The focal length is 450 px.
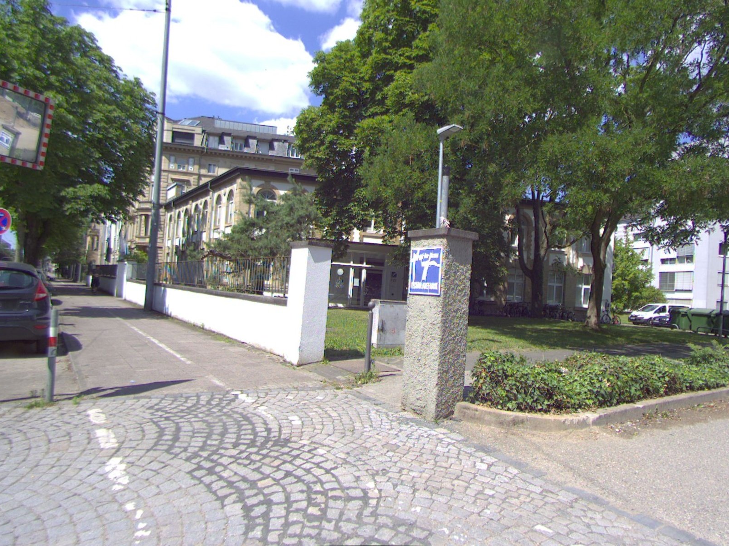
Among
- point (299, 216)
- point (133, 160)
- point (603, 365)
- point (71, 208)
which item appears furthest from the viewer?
point (133, 160)

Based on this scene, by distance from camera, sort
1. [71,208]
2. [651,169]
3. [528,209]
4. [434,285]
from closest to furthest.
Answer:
[434,285] < [651,169] < [71,208] < [528,209]

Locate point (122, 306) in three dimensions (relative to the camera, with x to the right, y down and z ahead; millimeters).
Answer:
(-8708, 1163, 16341)

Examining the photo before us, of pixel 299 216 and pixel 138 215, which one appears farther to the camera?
pixel 138 215

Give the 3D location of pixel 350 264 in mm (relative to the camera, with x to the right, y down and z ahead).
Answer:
(-846, -488, 26727)

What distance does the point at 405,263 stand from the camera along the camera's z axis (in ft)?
16.5

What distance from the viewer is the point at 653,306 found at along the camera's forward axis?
119 ft

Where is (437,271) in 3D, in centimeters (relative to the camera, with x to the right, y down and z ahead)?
(77, -1, 469)

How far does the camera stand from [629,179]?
9.68 metres

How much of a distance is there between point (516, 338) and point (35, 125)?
10.6 m

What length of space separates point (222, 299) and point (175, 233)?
3303 centimetres

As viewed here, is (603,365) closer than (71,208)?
Yes

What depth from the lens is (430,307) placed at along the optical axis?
472 centimetres

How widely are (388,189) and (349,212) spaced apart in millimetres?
8452

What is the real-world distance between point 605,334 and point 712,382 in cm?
805

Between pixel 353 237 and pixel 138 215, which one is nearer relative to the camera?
pixel 353 237

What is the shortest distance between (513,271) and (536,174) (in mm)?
22025

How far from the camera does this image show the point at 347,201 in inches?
773

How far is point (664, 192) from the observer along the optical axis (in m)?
10.6

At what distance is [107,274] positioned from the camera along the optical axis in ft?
89.5

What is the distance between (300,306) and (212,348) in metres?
2.15

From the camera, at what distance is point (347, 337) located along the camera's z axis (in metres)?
9.63

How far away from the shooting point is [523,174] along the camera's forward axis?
1020 cm
